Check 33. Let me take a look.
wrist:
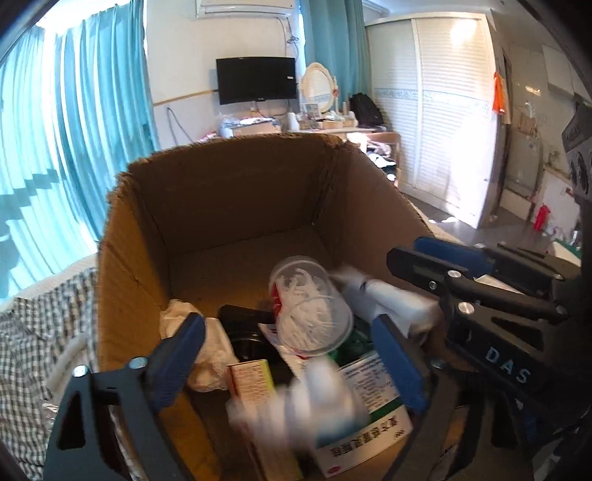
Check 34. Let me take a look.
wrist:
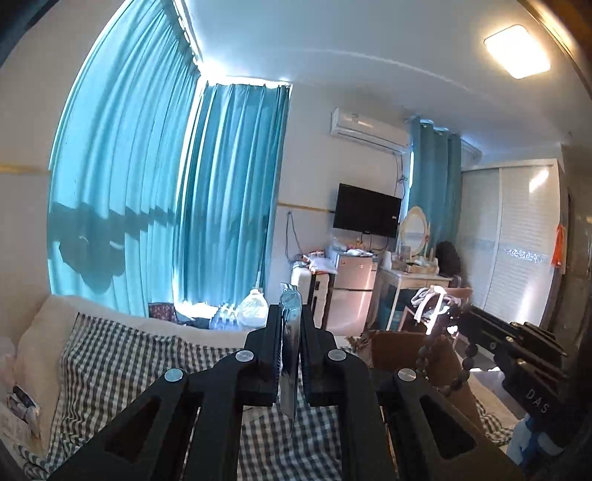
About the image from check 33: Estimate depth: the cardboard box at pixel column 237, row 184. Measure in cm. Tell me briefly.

The depth is 21.8 cm.

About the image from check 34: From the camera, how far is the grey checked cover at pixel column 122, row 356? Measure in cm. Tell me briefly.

Looks like 36.1 cm.

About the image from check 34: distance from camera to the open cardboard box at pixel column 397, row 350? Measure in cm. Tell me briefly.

The depth is 38.8 cm.

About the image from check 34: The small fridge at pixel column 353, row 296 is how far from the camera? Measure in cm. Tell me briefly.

Estimated at 198.3 cm.

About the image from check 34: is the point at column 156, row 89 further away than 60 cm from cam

Yes.

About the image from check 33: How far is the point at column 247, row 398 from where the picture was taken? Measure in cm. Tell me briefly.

About 12.9 cm.

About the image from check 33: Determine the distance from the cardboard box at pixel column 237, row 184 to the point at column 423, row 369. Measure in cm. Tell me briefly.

About 21.2 cm, straight-line.

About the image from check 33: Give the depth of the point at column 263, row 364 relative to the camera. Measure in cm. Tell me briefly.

Estimated at 14.8 cm.

